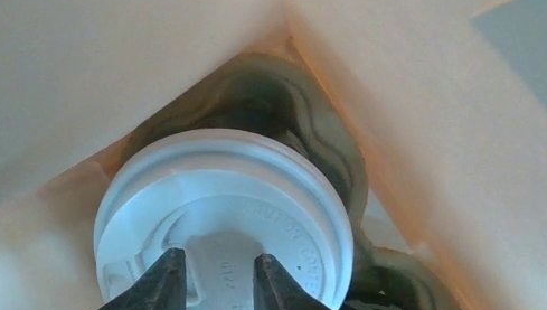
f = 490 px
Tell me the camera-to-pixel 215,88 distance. In camera coordinates, pixel 215,88 has a depth of 14.5 cm.
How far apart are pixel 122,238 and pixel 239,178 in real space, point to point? A straight line from pixel 122,238 to pixel 239,178 would be 3.2 cm long.
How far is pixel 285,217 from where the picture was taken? From the lens, pixel 285,217 is about 11.1 cm away.
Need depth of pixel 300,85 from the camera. In this image, the depth of pixel 300,85 is roughly 14.6 cm.
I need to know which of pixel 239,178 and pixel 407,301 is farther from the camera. Between pixel 239,178 and pixel 407,301, the greater distance from the camera belongs to pixel 407,301.
